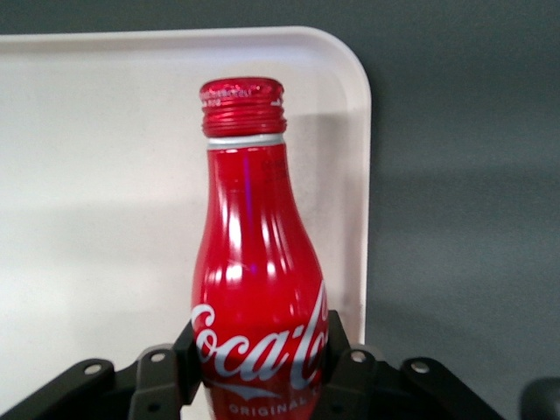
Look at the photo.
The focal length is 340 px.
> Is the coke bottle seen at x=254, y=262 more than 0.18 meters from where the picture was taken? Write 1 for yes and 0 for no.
0
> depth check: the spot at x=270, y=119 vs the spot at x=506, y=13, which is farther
The spot at x=506, y=13.
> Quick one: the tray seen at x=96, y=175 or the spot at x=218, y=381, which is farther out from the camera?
The tray seen at x=96, y=175.
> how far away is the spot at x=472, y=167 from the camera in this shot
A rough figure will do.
0.17 meters.
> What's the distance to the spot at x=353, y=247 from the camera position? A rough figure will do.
0.18 meters.
